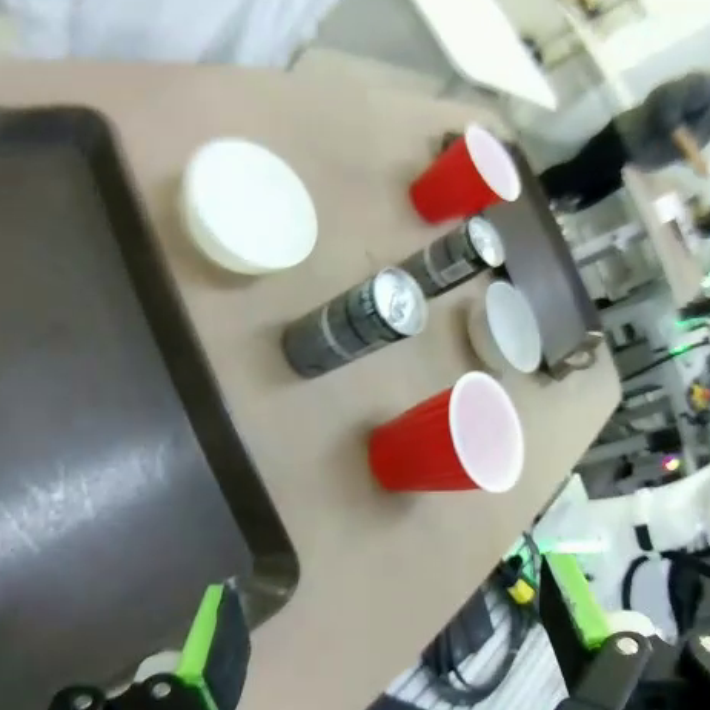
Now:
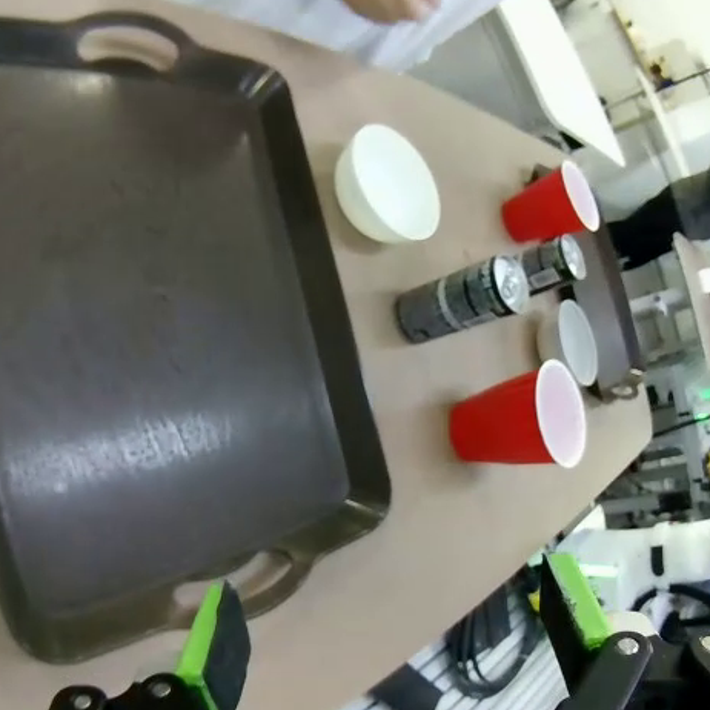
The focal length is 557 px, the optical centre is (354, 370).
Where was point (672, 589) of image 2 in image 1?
[663, 555]
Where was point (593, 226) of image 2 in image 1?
[512, 195]
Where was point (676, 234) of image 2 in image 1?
[625, 168]
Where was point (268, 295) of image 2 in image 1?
[121, 373]
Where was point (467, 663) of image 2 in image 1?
[450, 674]
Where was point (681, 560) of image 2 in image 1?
[669, 528]
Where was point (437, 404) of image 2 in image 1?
[351, 436]
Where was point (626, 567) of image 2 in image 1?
[611, 540]
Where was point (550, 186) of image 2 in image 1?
[456, 160]
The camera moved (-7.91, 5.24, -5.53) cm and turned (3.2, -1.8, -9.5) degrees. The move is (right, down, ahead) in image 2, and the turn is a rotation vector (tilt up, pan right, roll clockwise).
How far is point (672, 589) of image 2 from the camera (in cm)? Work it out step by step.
Match in image 1: (663, 555)
Lens distortion: too large to triangulate
Estimated depth ≈ 82.5 cm
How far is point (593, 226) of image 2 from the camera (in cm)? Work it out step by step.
Match in image 1: (512, 195)
Lens distortion: too large to triangulate
Estimated depth ≈ 61.1 cm
